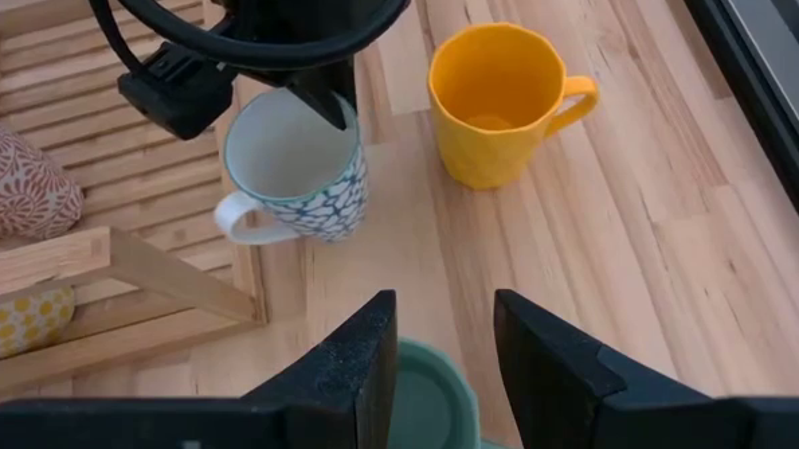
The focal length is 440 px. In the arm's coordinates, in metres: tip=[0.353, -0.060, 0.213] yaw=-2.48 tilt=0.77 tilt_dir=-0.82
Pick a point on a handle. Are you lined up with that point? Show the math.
Handle: pixel (238, 206)
Going straight down, the gripper lands at: (449, 364)
Offset right in the image ~ -0.122 m
Offset up in the image ~ 0.090 m
Image right, in the arm's axes = (cos(yaw), sin(yaw)) = (cos(-2.48), sin(-2.48)) = (-0.789, -0.614)
Image up, in the arm's axes = (-sin(yaw), cos(yaw)) = (0.614, -0.789)
Move = offset right * image right + offset up * image up = -0.122 * (-0.789, -0.614) + 0.090 * (0.614, -0.789) = (0.152, 0.004) m
New position = tip + move = (0.353, -0.060) + (0.152, 0.004) = (0.505, -0.056) m
Length of the move = sqrt(0.152**2 + 0.004**2) = 0.152 m
Lined up (within 0.02 m)? 0.152 >= 0.02, so no
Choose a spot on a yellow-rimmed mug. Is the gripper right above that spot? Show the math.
Yellow-rimmed mug: pixel (500, 82)
Going straight down, the gripper lands at: (449, 364)
Offset right in the image ~ 0.047 m
Offset up in the image ~ 0.212 m
Image right, in the arm's axes = (cos(yaw), sin(yaw)) = (cos(-2.48), sin(-2.48)) = (-0.789, -0.614)
Image up, in the arm's axes = (-sin(yaw), cos(yaw)) = (0.614, -0.789)
Move = offset right * image right + offset up * image up = 0.047 * (-0.789, -0.614) + 0.212 * (0.614, -0.789) = (0.093, -0.196) m
New position = tip + move = (0.353, -0.060) + (0.093, -0.196) = (0.446, -0.256) m
Length of the move = sqrt(0.093**2 + (-0.196)**2) = 0.217 m
Lined up (within 0.02 m)? 0.217 >= 0.02, so no
